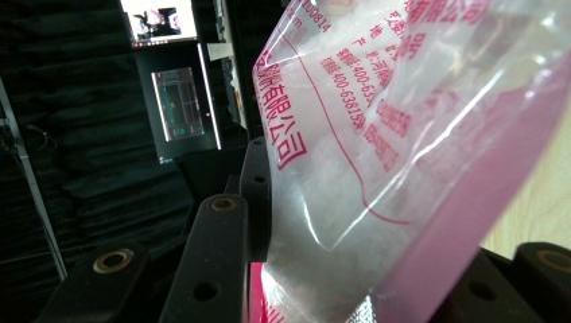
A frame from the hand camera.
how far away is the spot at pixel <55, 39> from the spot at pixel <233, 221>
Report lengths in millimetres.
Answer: approx. 2724 millimetres
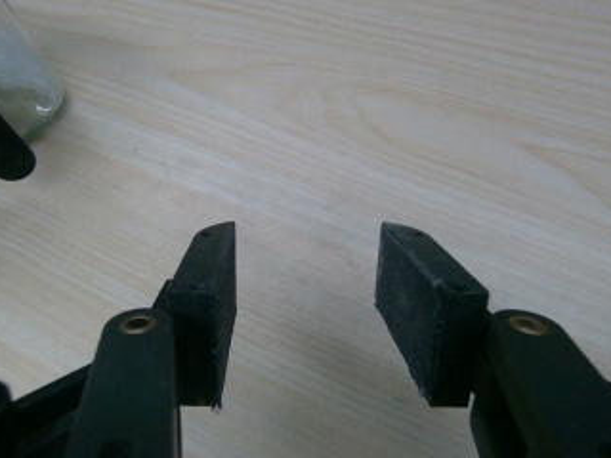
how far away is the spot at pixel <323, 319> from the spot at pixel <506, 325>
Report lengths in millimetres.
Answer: approx. 76 millimetres
